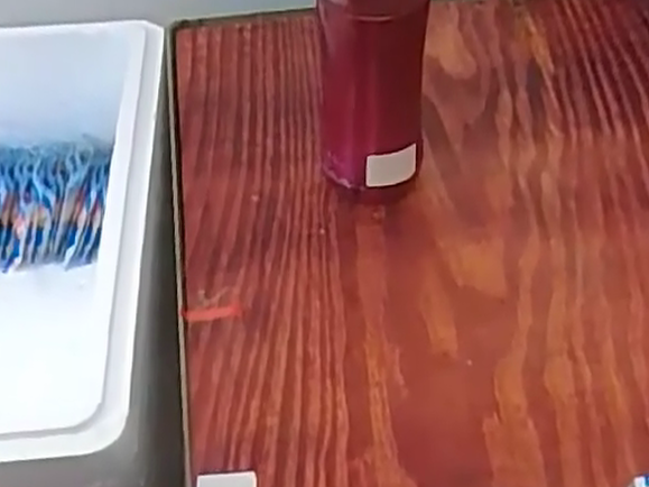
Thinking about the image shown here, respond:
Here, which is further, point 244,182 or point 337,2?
point 244,182

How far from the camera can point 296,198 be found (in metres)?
0.585

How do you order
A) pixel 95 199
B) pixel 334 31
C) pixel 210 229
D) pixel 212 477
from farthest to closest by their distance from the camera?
pixel 95 199
pixel 210 229
pixel 334 31
pixel 212 477

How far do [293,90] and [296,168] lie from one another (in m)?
0.082

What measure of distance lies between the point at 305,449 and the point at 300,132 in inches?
10.33

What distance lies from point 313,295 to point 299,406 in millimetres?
82

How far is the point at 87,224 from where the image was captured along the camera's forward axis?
2.577ft

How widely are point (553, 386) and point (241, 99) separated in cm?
32.6

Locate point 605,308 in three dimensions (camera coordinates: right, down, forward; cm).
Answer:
(17.6, 4.1, 51.6)

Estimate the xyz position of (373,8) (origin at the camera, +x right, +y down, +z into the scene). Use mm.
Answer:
(27, -129, 467)

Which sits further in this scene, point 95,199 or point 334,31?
point 95,199

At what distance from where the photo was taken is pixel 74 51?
0.711 meters

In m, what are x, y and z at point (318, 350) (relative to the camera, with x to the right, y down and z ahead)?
(-0.003, 0.066, 0.504)

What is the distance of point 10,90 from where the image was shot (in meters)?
0.737

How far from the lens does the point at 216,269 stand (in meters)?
0.534

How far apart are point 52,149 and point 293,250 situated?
331 millimetres

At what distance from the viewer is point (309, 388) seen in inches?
18.96

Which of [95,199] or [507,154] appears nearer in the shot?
[507,154]

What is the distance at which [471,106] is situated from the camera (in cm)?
64.6

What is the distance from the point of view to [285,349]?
0.504 m

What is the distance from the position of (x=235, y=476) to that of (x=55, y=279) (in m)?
0.438

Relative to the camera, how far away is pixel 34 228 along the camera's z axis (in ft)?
2.573

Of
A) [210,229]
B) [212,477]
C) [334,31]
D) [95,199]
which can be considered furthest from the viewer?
[95,199]
